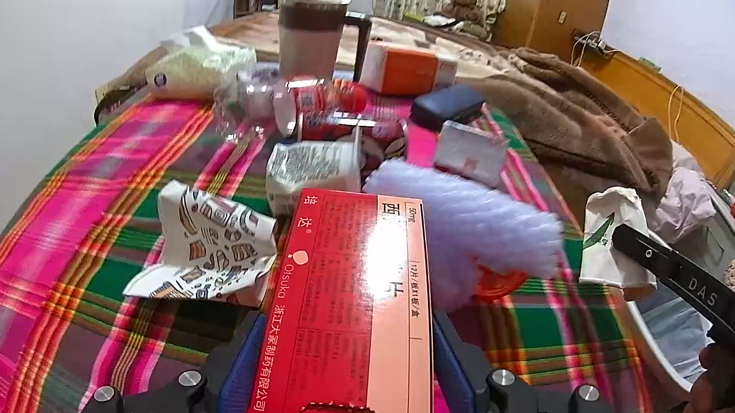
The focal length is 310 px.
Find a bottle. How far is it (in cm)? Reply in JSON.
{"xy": [296, 103], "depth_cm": 25.9}
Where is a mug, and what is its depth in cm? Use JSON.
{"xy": [311, 37], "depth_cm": 31.8}
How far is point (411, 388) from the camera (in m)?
0.085
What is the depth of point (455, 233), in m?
0.158
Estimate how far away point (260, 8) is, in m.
1.913
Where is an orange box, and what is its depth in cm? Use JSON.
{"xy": [403, 70], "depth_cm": 37.1}
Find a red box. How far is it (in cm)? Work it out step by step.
Pixel: (352, 311)
Opposite edges: (269, 309), (431, 322)
Apparent size = sqrt((431 - 269)^2 + (322 - 309)^2) = 163 px
Physical size ≈ 5.5 cm
Distance = focal length * physical size / apparent size = 310 * 5.5 / 163 = 10.5 cm
